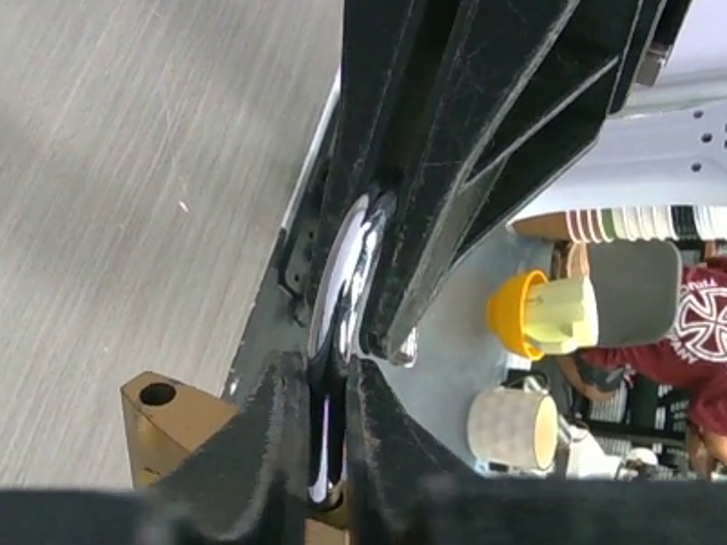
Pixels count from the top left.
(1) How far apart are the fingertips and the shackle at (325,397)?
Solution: roughly 23 mm
